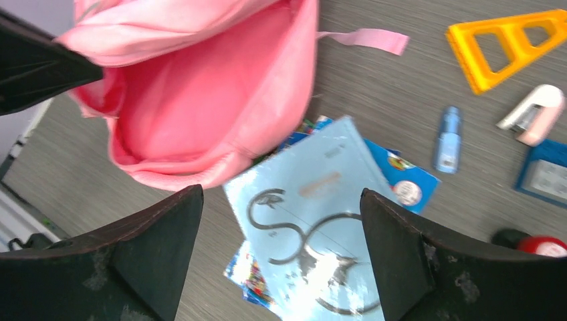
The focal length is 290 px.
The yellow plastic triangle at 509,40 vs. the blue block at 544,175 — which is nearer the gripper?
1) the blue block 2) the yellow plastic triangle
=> 1
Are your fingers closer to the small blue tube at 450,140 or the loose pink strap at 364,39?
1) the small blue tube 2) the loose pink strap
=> 1
